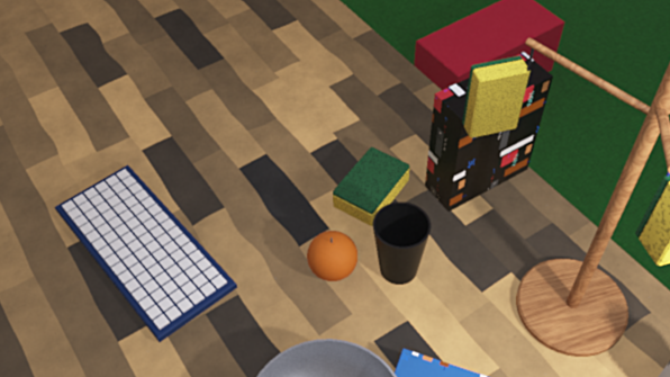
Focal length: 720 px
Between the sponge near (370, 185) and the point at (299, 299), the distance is 20.9cm.
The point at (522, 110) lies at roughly 101.2cm from the camera.
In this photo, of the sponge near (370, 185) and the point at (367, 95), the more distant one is the point at (367, 95).
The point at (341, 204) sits 109.2cm from the camera.
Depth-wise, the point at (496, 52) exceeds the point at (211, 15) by 98.1cm.
